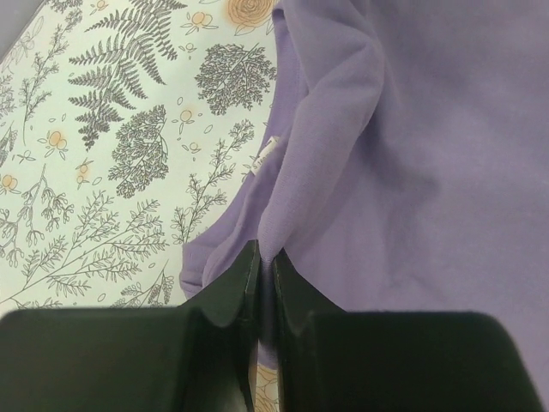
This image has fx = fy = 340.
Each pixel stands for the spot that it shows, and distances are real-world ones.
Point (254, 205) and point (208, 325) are 173 millimeters apart.
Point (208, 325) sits 41 millimeters from the camera.
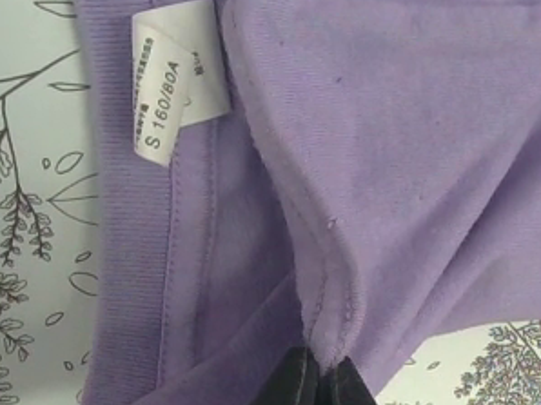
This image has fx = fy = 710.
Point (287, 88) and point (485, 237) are 63 millimeters apart.
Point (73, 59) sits 155 millimeters from the camera.
